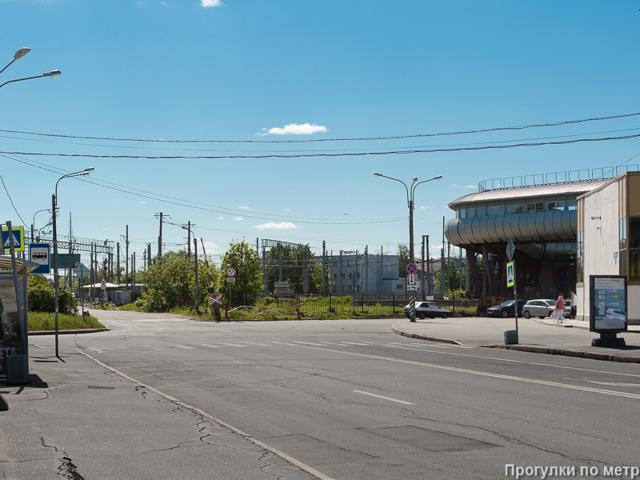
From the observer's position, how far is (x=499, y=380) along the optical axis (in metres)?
15.0

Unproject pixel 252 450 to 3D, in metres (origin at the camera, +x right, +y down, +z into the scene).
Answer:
(-0.73, 2.29, 8.39)

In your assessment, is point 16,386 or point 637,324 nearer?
point 16,386

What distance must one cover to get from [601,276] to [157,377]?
14.5 m

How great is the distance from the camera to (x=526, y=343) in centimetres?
2534

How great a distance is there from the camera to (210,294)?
56.4 metres

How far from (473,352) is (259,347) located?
268 inches

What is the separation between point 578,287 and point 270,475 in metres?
40.3

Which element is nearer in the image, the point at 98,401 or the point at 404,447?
the point at 404,447

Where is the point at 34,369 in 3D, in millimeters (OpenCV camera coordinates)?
(-6709, 3034, 18266)

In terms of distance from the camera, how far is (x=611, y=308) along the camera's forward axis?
23664 millimetres

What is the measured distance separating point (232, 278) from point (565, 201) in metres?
39.2

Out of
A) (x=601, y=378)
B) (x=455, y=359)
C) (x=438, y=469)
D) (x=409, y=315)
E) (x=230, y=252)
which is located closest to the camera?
(x=438, y=469)

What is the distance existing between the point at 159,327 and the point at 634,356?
26.9 m

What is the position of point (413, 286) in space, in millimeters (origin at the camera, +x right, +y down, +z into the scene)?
(5494, 2758, 45131)

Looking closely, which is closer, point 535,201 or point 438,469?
point 438,469

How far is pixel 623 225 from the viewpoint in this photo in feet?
121

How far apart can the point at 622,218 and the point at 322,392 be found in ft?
92.4

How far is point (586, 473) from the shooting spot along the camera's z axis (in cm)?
700

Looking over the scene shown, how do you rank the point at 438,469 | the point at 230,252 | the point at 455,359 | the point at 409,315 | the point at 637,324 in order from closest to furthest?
the point at 438,469, the point at 455,359, the point at 637,324, the point at 409,315, the point at 230,252

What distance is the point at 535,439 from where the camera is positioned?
28.5ft

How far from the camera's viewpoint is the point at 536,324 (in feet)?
134

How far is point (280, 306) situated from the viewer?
2690 inches
